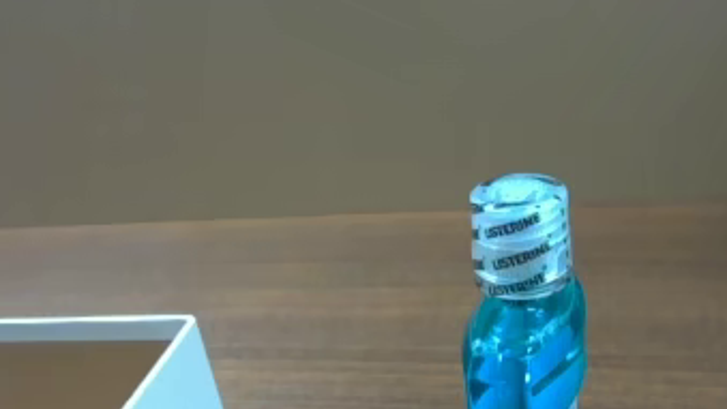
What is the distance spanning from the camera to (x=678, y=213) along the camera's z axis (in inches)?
21.76

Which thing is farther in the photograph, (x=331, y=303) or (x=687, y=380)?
(x=331, y=303)

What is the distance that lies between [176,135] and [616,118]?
0.393 m

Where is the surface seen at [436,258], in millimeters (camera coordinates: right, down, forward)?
(59, 43, 551)

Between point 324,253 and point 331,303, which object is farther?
point 324,253

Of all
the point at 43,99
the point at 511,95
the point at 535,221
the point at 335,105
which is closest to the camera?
the point at 535,221

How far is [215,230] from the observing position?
672 millimetres

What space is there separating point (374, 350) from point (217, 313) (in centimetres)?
13.8

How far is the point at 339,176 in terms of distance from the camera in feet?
2.096

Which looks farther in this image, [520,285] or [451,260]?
[451,260]

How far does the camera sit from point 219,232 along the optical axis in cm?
66.5

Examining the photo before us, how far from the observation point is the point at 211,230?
0.674m

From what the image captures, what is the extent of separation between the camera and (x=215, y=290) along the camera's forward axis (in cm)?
56.1

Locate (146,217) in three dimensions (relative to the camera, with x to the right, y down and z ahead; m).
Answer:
(-0.215, 0.014, 0.714)

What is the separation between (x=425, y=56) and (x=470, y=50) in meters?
0.037

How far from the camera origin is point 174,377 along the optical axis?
297 millimetres

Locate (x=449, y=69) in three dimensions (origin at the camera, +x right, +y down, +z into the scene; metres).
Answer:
(0.071, -0.110, 0.570)

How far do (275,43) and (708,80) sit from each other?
1.148 feet

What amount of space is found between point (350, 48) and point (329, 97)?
4.8cm

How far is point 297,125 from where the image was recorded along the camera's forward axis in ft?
2.056

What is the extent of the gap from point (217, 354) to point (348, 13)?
11.28 inches

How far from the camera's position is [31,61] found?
668mm

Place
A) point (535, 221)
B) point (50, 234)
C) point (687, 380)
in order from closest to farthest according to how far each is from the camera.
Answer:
point (535, 221) < point (687, 380) < point (50, 234)
